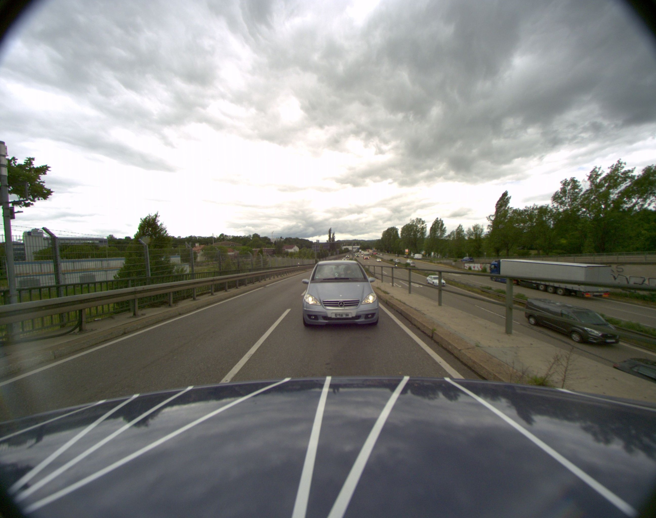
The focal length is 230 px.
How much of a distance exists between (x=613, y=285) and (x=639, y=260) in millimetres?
13425

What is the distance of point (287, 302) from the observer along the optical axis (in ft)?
31.6

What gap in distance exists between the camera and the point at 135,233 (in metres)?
10.6

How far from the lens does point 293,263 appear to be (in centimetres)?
3441

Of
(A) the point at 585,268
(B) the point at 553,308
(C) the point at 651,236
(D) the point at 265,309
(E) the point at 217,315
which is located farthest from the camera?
(C) the point at 651,236

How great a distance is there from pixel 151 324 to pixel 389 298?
758 cm

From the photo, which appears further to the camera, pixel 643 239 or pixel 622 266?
pixel 643 239

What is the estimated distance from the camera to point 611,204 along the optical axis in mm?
38637

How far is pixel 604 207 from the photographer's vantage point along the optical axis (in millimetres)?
38679

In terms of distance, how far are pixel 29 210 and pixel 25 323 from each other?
4.33 m

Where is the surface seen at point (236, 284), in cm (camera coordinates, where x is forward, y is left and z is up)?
(1410, 567, -140)

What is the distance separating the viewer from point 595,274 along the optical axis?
25.0 meters

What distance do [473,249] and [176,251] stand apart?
296 feet

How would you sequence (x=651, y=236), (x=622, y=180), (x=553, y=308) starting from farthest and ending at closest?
1. (x=622, y=180)
2. (x=651, y=236)
3. (x=553, y=308)

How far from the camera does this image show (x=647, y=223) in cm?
3277

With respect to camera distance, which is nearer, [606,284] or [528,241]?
[606,284]

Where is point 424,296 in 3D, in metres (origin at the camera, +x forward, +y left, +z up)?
(29.44, -12.18, -4.49)

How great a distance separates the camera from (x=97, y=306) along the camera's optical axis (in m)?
5.16

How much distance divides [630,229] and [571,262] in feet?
52.1

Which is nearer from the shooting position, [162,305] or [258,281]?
[162,305]

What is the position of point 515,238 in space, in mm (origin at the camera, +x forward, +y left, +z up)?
(50552, -40960, 4952)

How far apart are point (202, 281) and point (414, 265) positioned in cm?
6679

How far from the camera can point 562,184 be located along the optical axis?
152ft
